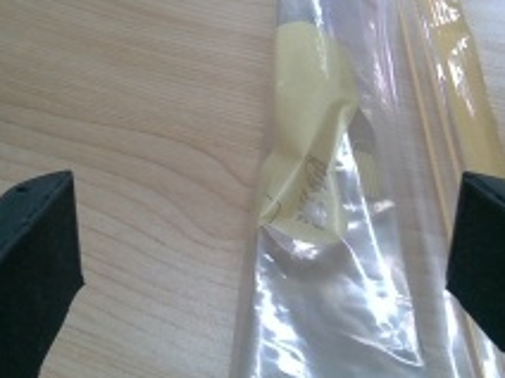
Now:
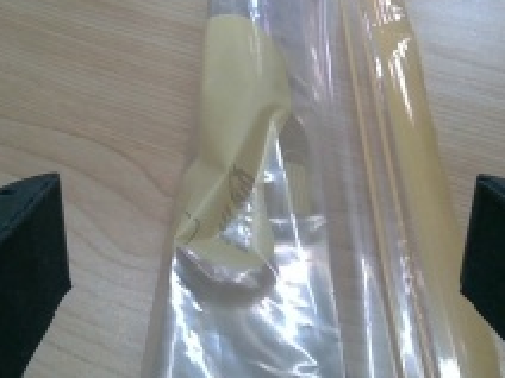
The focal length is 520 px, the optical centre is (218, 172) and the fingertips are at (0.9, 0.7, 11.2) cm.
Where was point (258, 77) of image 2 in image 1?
[326, 76]
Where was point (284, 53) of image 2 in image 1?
[349, 55]
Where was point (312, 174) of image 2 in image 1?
[380, 162]
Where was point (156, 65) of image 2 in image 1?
[228, 72]
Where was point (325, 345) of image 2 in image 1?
[399, 314]
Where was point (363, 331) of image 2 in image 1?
[435, 303]
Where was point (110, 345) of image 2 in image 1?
[204, 316]
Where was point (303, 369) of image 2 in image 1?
[380, 334]
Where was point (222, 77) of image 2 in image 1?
[293, 78]
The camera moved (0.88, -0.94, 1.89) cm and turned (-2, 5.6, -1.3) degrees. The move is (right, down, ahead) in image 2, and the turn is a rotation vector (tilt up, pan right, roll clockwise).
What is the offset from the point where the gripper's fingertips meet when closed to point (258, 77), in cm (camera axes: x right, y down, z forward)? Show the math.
Match in image 1: (326, 76)
Lens distortion: small
Without the rotation = (326, 76) rotated by (2, -5.6, 1.3) degrees = (277, 61)
Shift in x = 277 - 258 = 19 px
Pixels from centre = 277 - 218 = 59 px
Depth = (focal length · move right - pixels from centre · move ahead) / shift = (520 · 0.88 - 59 · 1.89) / 19 = (457.6 - 111.51) / 19 = 346.09 / 19 = 18.2 cm
Right of the camera = (x - centre x) · depth / focal length = (258 - 218) · 18.2 / 520 = 1.4 cm
Down from the camera = (y - centre y) · depth / focal length = (77 - 172) · 18.2 / 520 = -3.3 cm
Offset = (right, down, depth) - fingertips = (1.4, -3.3, 18.2) - (0.9, 0.7, 11.2) = (0.5, -4.0, 7.0) cm
Between the fingers? no
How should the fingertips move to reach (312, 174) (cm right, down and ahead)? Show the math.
Match in image 1: (380, 162)
Lens distortion: small
Without the rotation = (380, 162) rotated by (2, -5.6, 1.3) degrees = (326, 147)
Shift in y = 147 - 174 = -27 px
Pixels from centre = 147 - 172 = -25 px
Depth = (focal length · move down - pixels from centre · move ahead) / shift = (520 · (-0.94) - (-25) · 1.89) / (-27) = (-488.8 - (-47.25)) / (-27) = -441.55 / (-27) = 16.4 cm
Right of the camera = (x - centre x) · depth / focal length = (312 - 218) · 16.4 / 520 = 3.0 cm
Down from the camera = (y - centre y) · depth / focal length = (174 - 172) · 16.4 / 520 = 0.1 cm
Offset = (right, down, depth) - fingertips = (3.0, 0.1, 16.4) - (0.9, 0.7, 11.2) = (2.1, -0.6, 5.2) cm
Between the fingers? no
